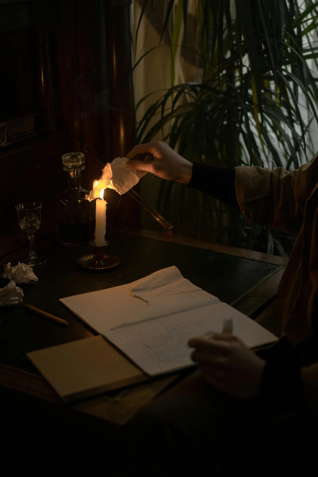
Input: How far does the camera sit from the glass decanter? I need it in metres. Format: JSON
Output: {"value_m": 1.87}
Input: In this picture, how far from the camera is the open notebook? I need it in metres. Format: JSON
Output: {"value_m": 1.47}
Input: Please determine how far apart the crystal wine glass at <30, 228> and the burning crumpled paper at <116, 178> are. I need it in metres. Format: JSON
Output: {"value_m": 0.22}
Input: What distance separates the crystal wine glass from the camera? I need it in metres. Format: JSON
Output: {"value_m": 1.75}
